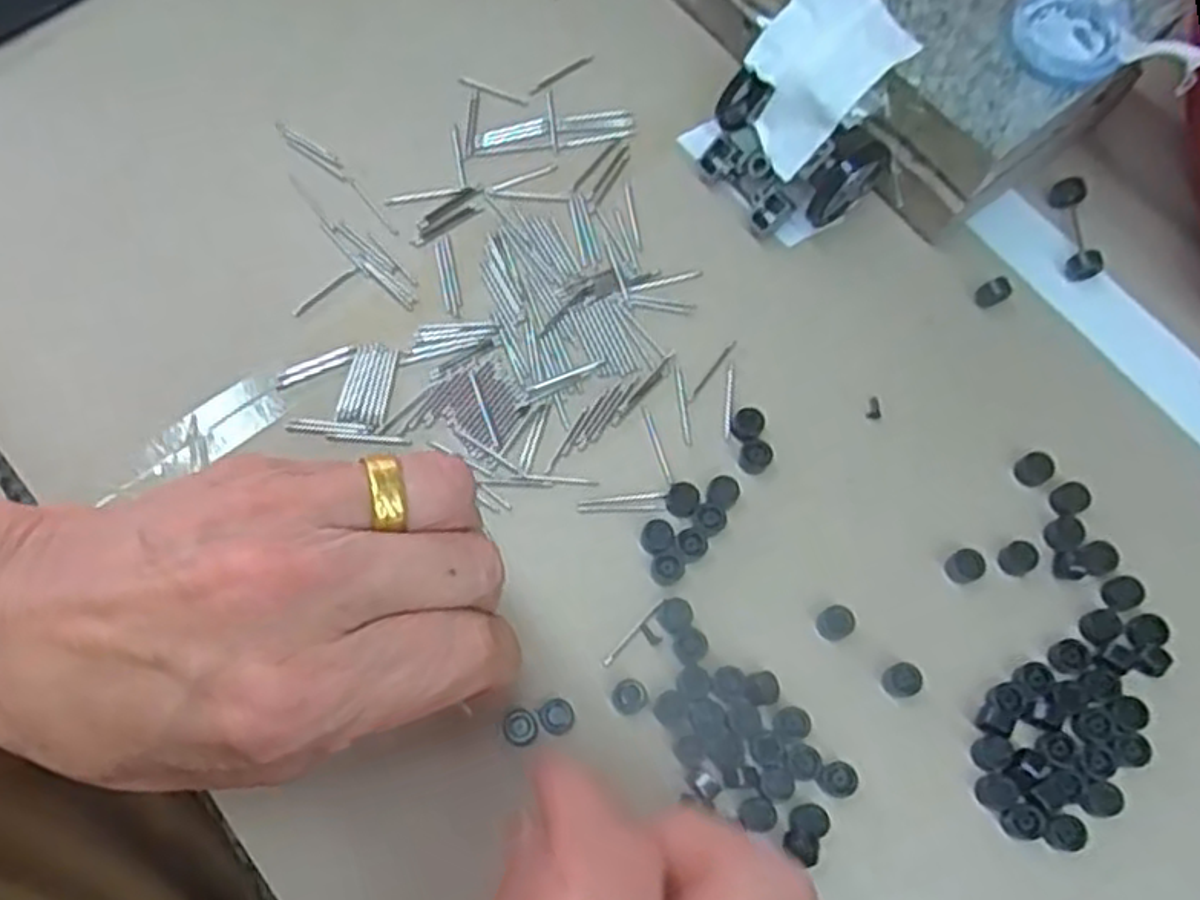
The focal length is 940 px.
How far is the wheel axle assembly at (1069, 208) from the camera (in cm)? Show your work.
Edge pixels: (1063, 178), (1086, 282)
Real size ≈ 3.2 cm
Apparent size = √((1086 - 1063)² + (282 - 178)²) = 107 px
Depth = focal length · real size / apparent size = 940 · 3.2 / 107 = 28.1 cm
